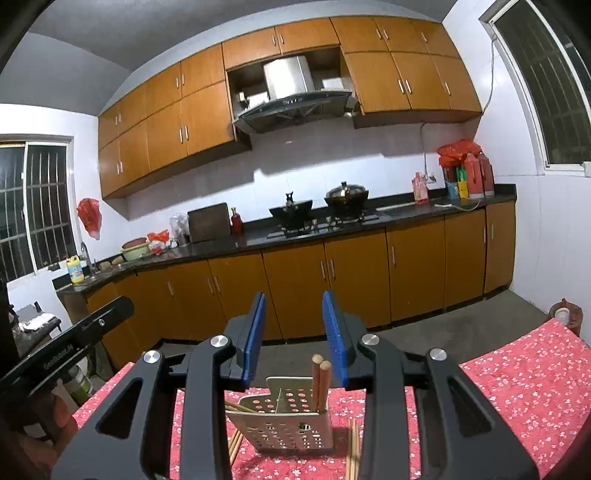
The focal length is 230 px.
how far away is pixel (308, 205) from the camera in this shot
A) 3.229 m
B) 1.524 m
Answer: B
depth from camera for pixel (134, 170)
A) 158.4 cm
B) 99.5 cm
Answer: A
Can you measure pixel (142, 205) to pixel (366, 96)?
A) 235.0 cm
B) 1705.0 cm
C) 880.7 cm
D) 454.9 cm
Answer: A
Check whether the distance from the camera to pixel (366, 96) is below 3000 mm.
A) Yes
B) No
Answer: A
